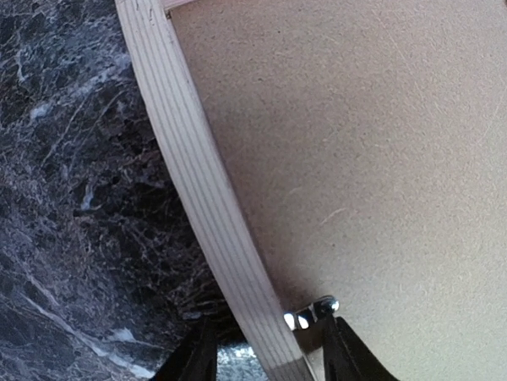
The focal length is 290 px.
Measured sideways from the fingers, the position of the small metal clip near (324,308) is 0.02 metres to the right.
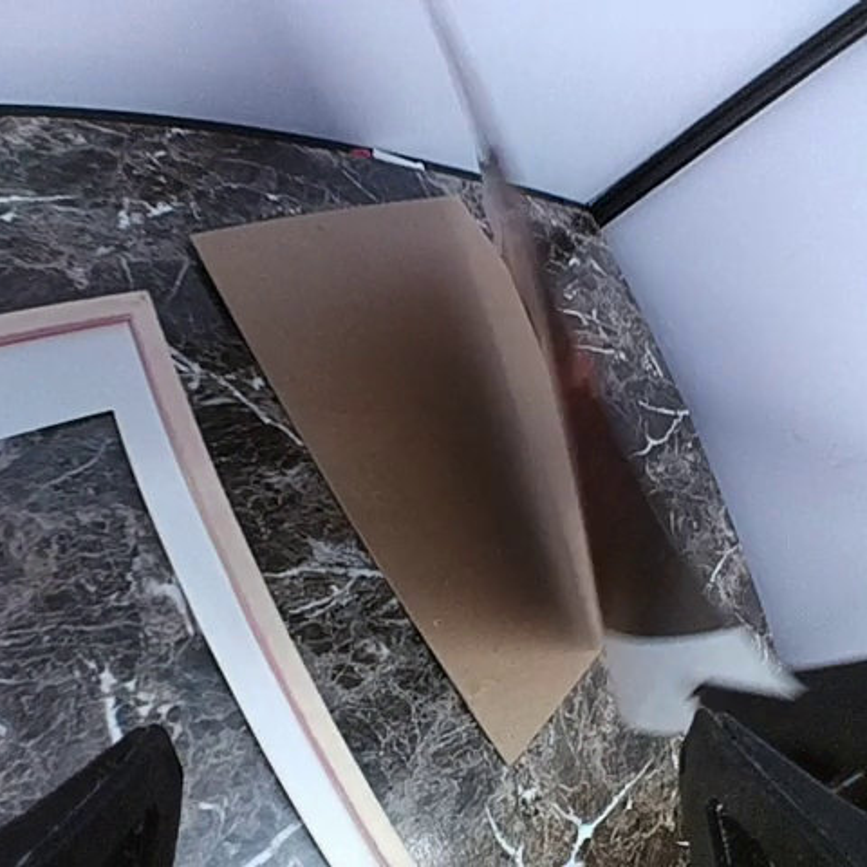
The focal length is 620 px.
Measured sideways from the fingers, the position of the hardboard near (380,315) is 0.03 metres to the left.
